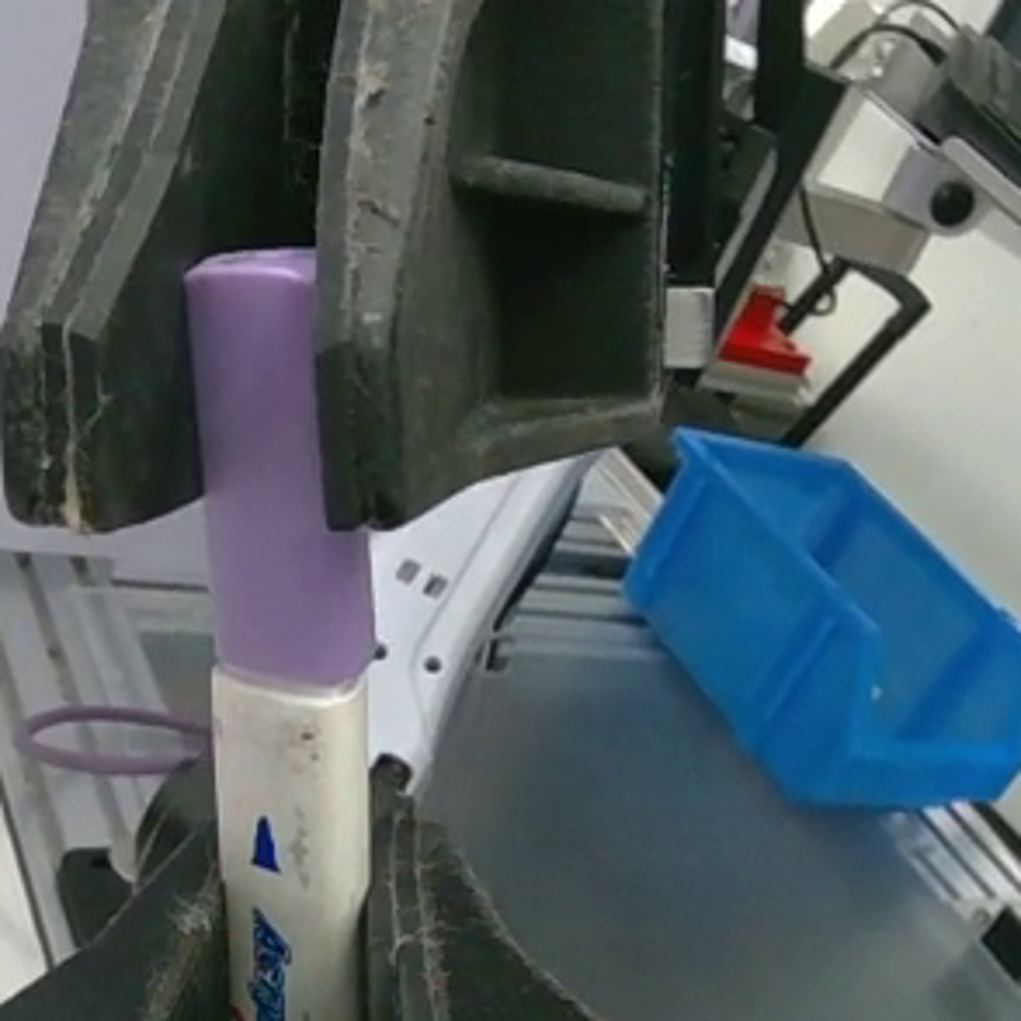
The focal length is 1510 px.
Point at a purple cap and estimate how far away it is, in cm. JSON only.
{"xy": [279, 560], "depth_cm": 10.7}
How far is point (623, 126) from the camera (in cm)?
13.7
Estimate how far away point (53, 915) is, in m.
0.588
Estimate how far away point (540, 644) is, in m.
0.890
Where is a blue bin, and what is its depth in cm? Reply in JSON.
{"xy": [862, 665], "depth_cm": 78.9}
